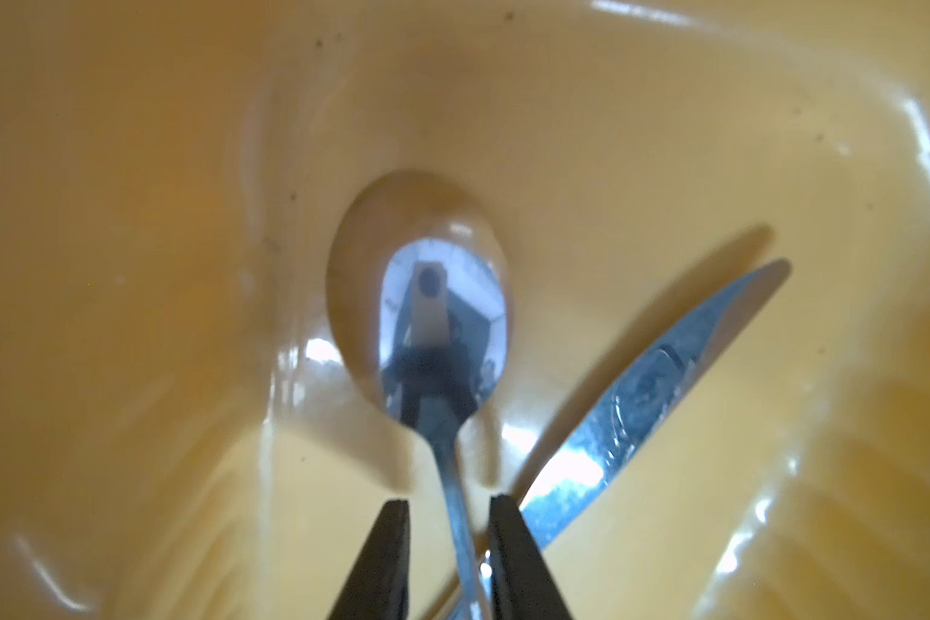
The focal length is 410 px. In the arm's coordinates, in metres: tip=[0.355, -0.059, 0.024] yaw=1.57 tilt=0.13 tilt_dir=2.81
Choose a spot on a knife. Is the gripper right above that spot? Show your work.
Knife: at (664, 375)
Going straight down, the gripper lands at: (436, 499)
Error right in the picture ≈ 0.053 m
Error up in the picture ≈ 0.031 m
Picture right, in the arm's axes = (cos(yaw), sin(yaw)) = (cos(1.57), sin(1.57)) = (0.001, 1.000)
Picture up, in the arm's axes = (-sin(yaw), cos(yaw)) = (-1.000, 0.001)
Move = error right * picture right + error up * picture up = 0.053 * (0.001, 1.000) + 0.031 * (-1.000, 0.001) = (-0.031, 0.053) m
Target = tip + move = (0.355, -0.059) + (-0.031, 0.053) = (0.324, -0.006) m
Length of the move = sqrt((-0.031)^2 + 0.053^2) = 0.061 m
Lined up (within 0.02 m)? 0.061 >= 0.02, so no
